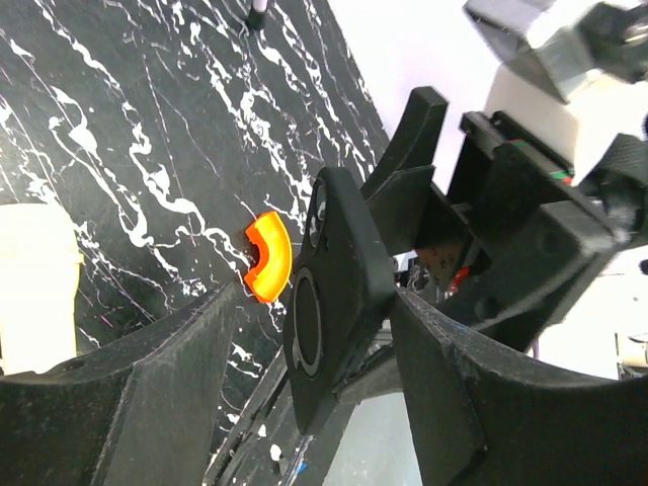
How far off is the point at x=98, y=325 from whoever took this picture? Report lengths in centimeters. 26.9
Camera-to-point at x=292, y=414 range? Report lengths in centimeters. 40.9
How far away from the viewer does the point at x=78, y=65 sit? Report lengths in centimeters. 27.7
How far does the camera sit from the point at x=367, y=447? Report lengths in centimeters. 50.5
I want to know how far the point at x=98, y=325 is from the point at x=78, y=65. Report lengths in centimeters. 18.3
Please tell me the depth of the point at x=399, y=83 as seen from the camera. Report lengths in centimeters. 60.3
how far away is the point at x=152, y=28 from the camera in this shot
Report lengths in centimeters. 32.7
